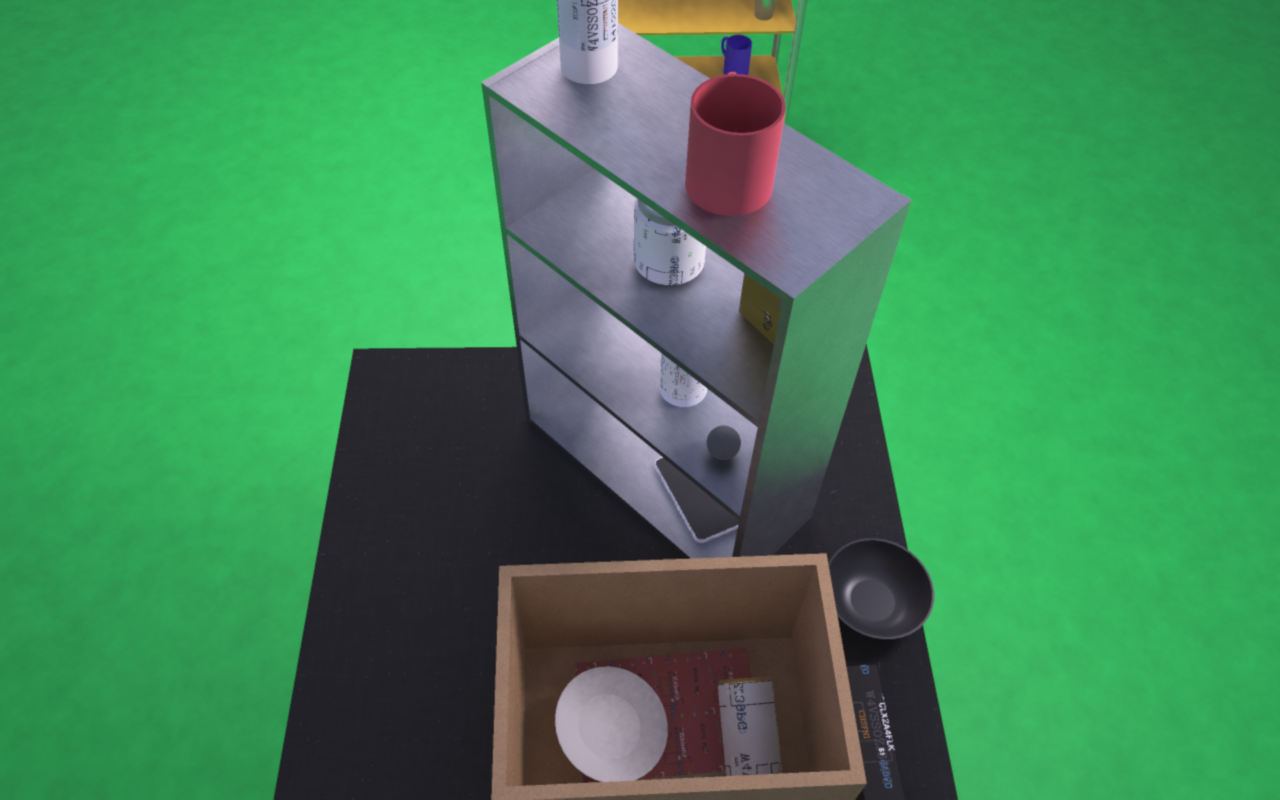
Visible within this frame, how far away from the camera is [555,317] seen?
139.0 centimetres

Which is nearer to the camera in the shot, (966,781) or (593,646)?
(593,646)

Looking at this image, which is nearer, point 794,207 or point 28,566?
point 794,207

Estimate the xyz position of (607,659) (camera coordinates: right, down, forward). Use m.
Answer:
(-0.043, 0.341, 1.324)

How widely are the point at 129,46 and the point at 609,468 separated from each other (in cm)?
270.3

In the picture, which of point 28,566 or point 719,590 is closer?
point 719,590

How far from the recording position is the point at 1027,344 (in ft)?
8.541

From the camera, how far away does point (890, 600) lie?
137.8cm

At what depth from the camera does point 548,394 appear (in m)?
1.530

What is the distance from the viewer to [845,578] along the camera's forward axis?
1.390 meters

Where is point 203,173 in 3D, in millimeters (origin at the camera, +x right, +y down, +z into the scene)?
(-1266, -657, 2926)

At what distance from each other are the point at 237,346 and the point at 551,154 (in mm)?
1656

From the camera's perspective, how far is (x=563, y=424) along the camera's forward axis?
1530mm

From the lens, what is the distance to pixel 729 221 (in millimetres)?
934

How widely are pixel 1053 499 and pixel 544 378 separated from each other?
1.409m

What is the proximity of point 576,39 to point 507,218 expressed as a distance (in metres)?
0.257

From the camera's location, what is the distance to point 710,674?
4.230 feet

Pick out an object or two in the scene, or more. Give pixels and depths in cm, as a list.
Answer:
- plate (611,724): 123.5 cm
- bowl (880,588): 138.8 cm
